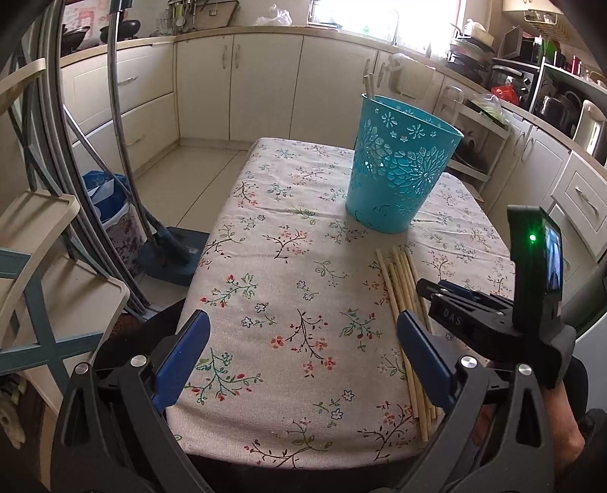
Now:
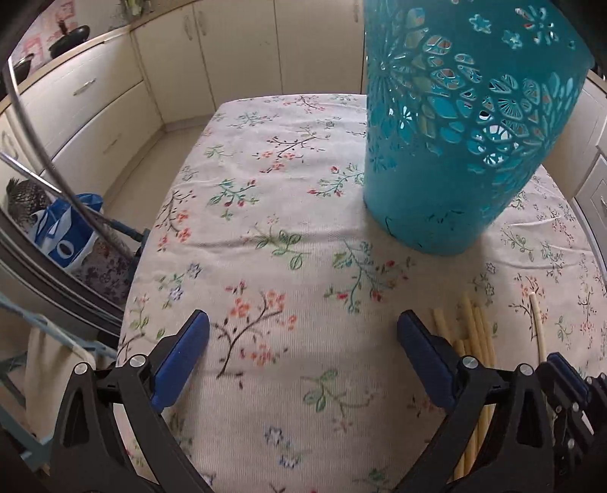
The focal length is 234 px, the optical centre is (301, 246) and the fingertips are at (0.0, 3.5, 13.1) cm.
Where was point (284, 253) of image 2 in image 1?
[307, 218]
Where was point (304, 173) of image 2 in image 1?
[316, 188]
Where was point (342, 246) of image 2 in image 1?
[333, 220]
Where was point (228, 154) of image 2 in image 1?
[274, 171]
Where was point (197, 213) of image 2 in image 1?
[260, 195]
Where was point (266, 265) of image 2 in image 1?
[298, 221]
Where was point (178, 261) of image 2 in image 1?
[251, 212]
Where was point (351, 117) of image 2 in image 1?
[344, 164]
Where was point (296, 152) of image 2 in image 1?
[312, 178]
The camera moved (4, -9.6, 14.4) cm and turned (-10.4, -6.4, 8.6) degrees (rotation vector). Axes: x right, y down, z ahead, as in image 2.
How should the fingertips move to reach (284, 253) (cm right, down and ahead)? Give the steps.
In image 1: (307, 218)
Lens distortion: small
Without the rotation = (307, 218) rotated by (10.4, 6.4, -8.6) degrees = (326, 171)
Disparity in y = 171 - 253 = -82 px
Pixels from centre = 171 - 246 = -75 px
Depth = (focal length * move down - pixels from centre * move ahead) / disparity = (234 * (-9.6) - (-75) * 14.4) / (-82) = (-2246.4 - (-1080)) / (-82) = -1166.4 / (-82) = 14.2 cm
Right of the camera = (x - centre x) * depth / focal length = (284 - 301) * 14.2 / 234 = -1.0 cm
Down from the camera = (y - centre y) * depth / focal length = (253 - 246) * 14.2 / 234 = 0.4 cm
From the fingertips = (right, down, depth) - fingertips = (-1.0, 0.4, 14.2) - (0.0, 3.5, 13.1) = (-1.0, -3.1, 1.1) cm
Between the fingers? no
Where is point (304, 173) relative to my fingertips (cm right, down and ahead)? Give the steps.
In image 1: (316, 188)
Lens distortion: small
Without the rotation = (316, 188) rotated by (10.4, 6.4, -8.6) degrees = (331, 136)
Disparity in y = 136 - 173 = -37 px
Pixels from centre = 136 - 246 = -110 px
Depth = (focal length * move down - pixels from centre * move ahead) / disparity = (234 * (-9.6) - (-110) * 14.4) / (-37) = (-2246.4 - (-1584)) / (-37) = -662.4 / (-37) = 17.9 cm
Right of the camera ≈ 0.2 cm
Down from the camera ≈ -5.8 cm
From the fingertips = (right, down, depth) - fingertips = (0.2, -5.8, 17.9) - (0.0, 3.5, 13.1) = (0.2, -9.3, 4.8) cm
Between the fingers? no
